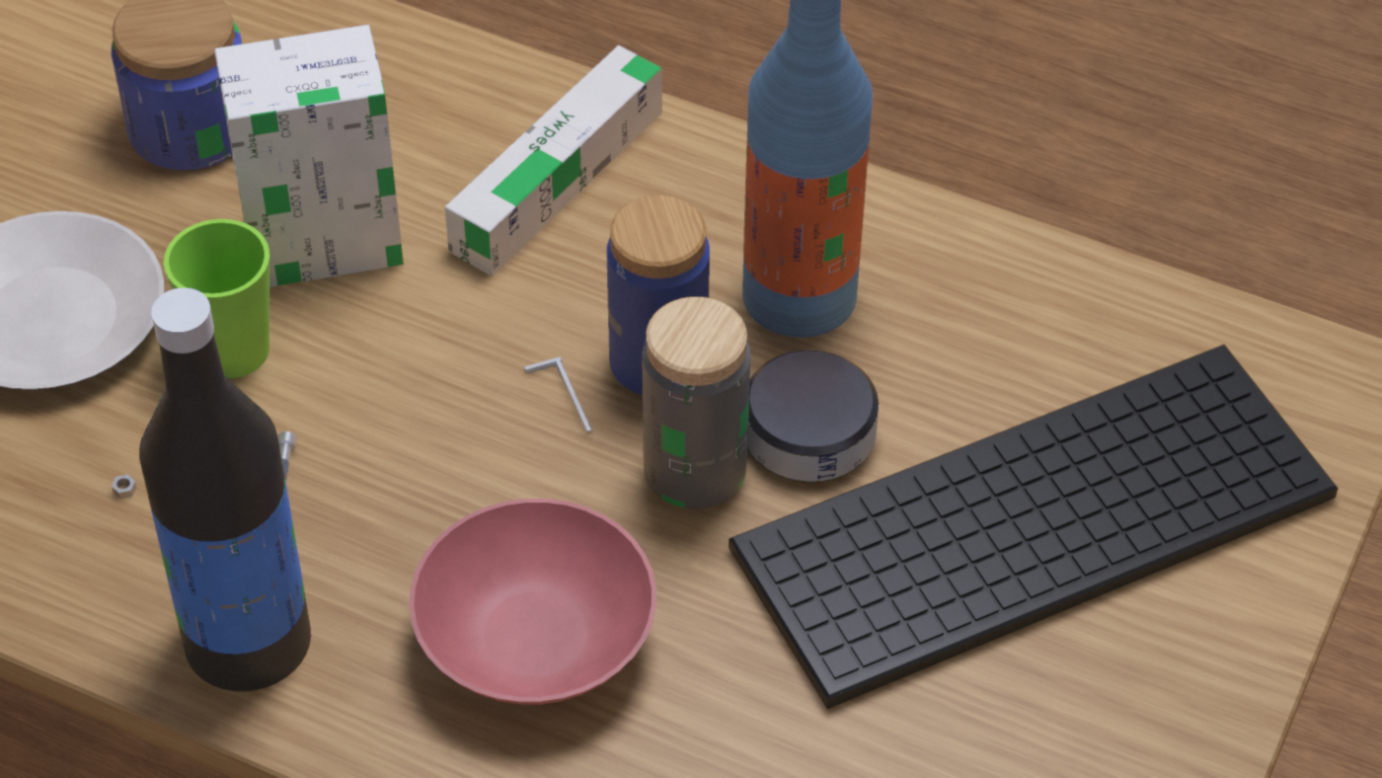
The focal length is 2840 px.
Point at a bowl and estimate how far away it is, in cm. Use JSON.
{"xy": [532, 600], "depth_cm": 171.4}
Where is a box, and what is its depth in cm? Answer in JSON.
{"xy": [554, 160], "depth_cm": 188.9}
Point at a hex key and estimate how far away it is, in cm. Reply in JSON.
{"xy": [567, 386], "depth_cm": 182.0}
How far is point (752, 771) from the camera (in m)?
1.644
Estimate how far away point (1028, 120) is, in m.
2.955
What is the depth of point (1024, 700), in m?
1.676
